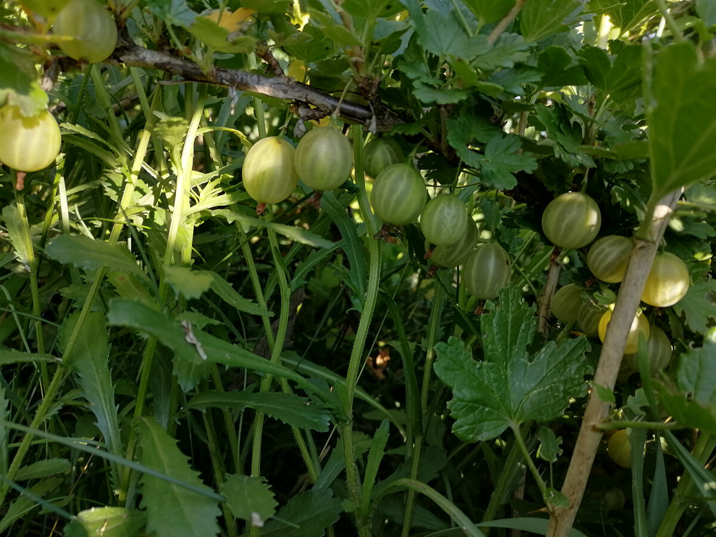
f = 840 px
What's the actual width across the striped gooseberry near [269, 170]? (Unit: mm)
Maybe 17mm.
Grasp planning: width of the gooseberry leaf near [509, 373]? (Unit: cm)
The gooseberry leaf near [509, 373]: about 4.6cm.
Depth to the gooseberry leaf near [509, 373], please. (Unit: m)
I'd estimate 0.255m.
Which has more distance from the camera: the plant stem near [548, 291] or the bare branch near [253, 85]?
My answer is the plant stem.
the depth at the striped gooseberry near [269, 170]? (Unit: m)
Somewhere near 0.257m.
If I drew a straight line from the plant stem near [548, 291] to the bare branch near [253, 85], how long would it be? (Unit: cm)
roughly 12.7cm
